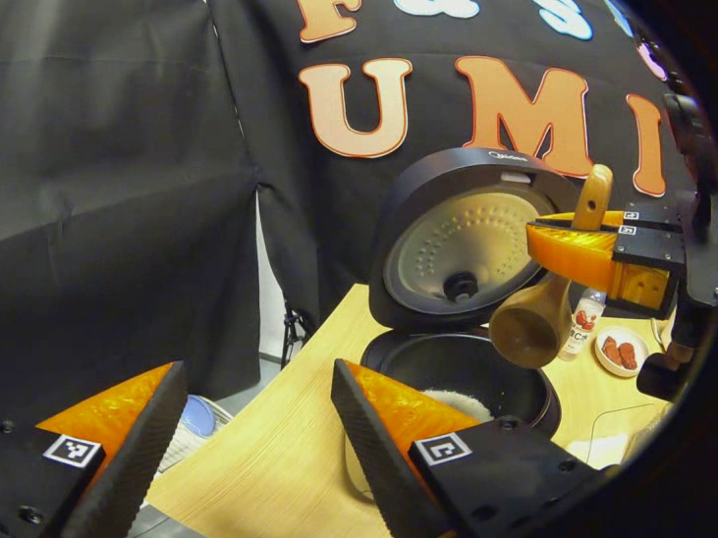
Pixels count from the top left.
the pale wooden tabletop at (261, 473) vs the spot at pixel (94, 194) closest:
pale wooden tabletop at (261, 473)
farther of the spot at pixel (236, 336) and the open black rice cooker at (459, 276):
spot at pixel (236, 336)
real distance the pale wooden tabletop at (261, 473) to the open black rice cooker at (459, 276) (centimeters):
38
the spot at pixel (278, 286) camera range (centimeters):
127
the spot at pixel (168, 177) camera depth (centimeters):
65
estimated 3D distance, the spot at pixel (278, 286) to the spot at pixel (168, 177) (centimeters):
73
